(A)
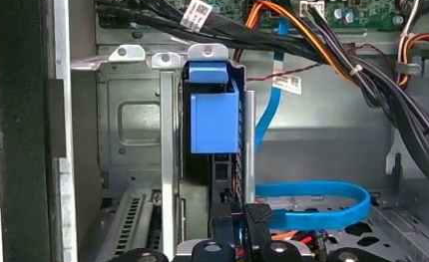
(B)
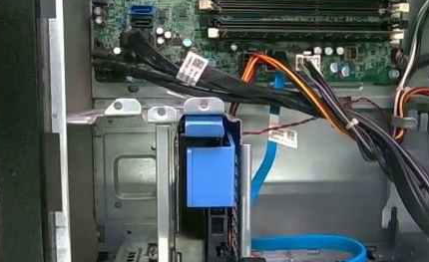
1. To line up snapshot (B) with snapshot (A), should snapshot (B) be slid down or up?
up
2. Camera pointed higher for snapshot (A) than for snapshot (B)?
no
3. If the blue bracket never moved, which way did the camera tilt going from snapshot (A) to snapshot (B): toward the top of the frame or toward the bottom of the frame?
toward the top of the frame
